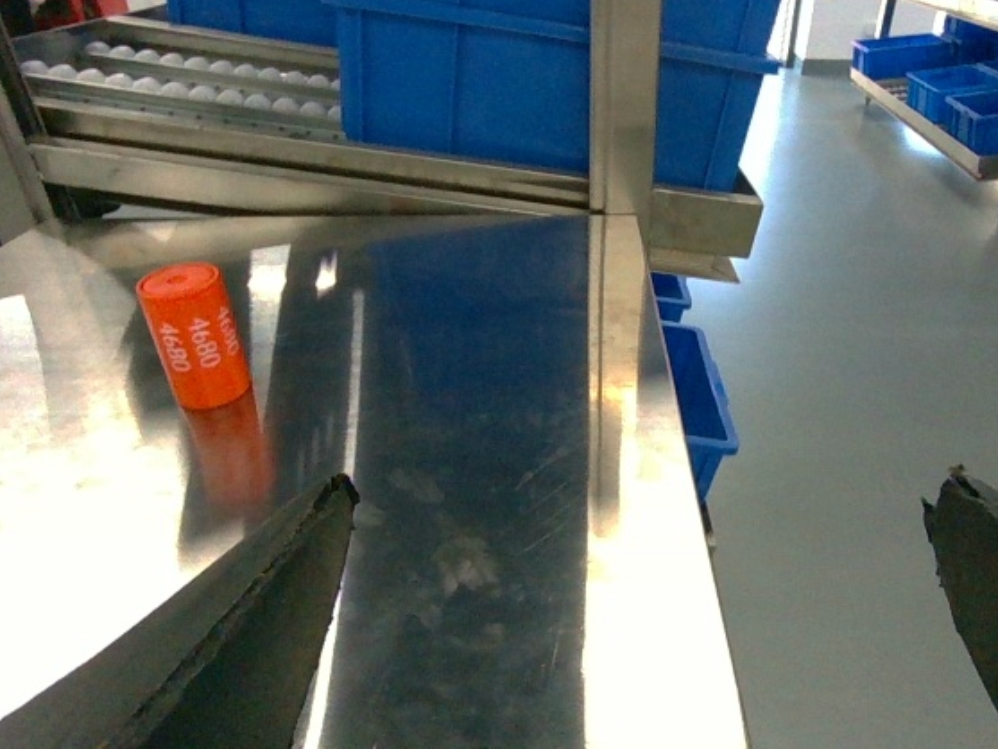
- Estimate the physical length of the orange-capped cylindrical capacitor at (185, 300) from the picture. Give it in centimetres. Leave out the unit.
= 9
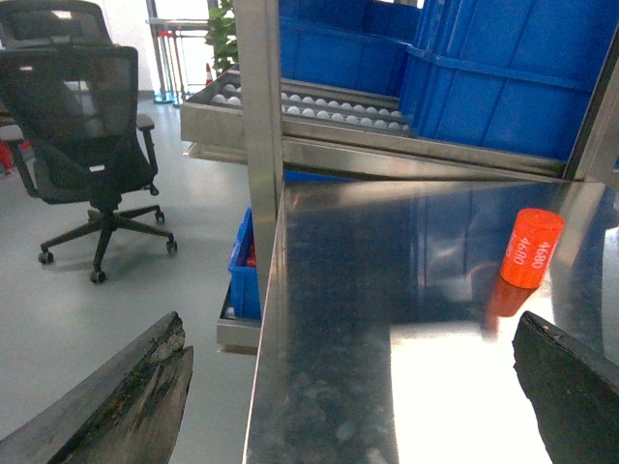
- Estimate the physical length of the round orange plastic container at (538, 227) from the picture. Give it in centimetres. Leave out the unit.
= 9
